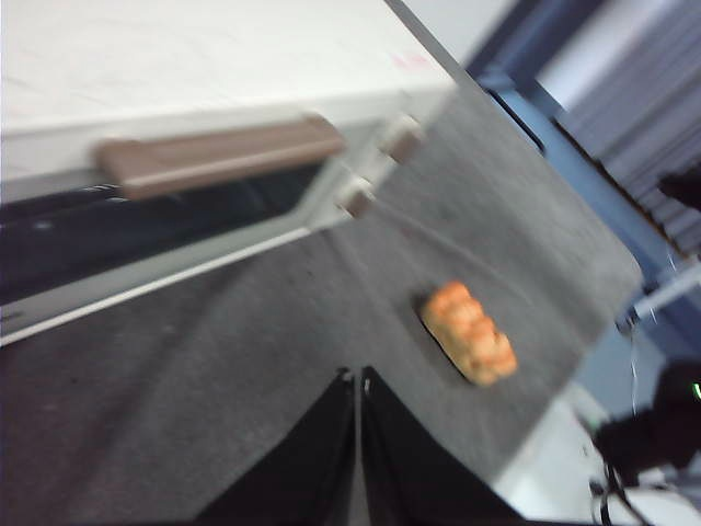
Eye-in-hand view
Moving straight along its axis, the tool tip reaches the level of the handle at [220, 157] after 5 inches.
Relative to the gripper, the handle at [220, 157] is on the left.
